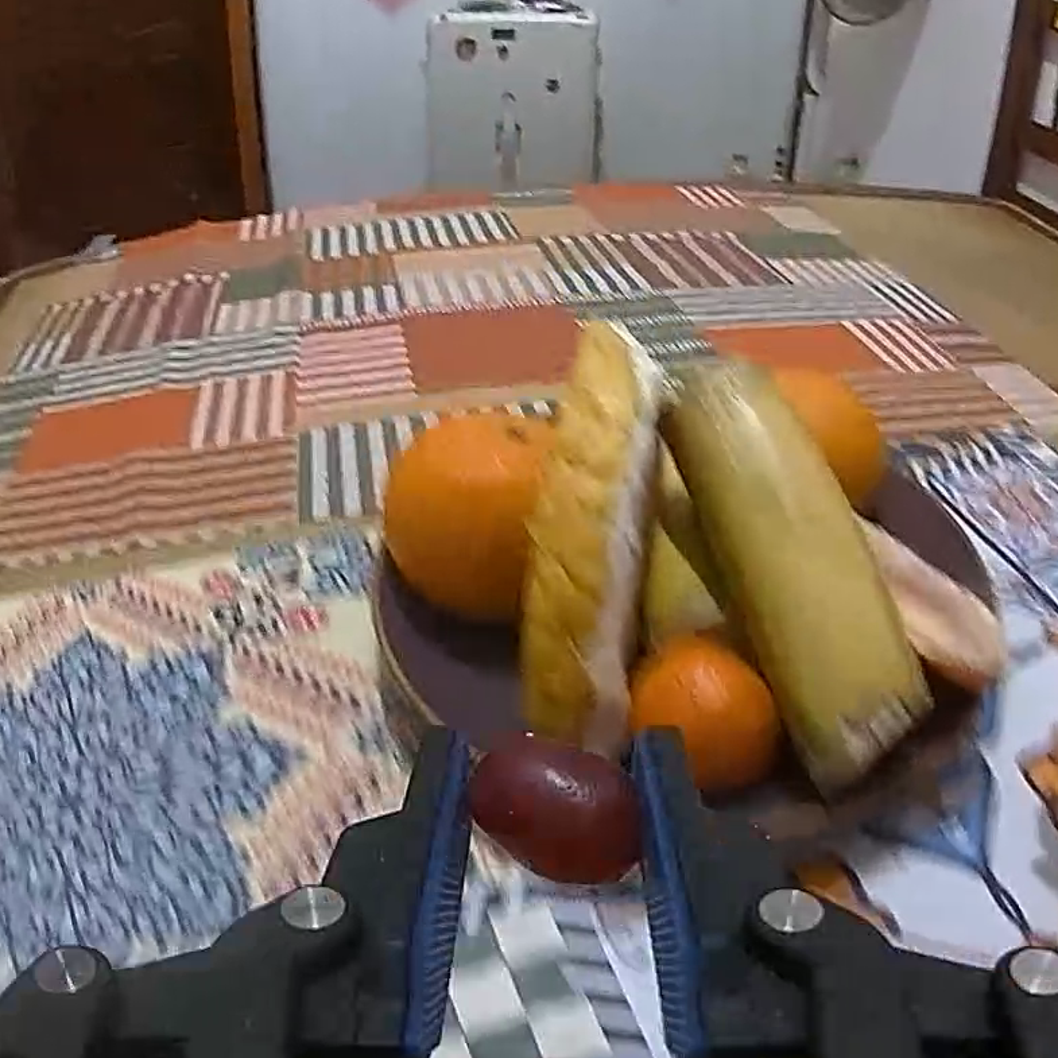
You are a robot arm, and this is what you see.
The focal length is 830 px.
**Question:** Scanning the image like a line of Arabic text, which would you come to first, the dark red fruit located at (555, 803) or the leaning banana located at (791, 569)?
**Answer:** The leaning banana.

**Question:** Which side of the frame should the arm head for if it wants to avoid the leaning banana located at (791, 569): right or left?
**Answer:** Left.

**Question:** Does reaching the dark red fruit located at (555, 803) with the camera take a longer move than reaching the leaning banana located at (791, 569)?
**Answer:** No.

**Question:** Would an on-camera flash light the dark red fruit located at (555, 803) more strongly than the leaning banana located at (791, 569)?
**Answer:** Yes.

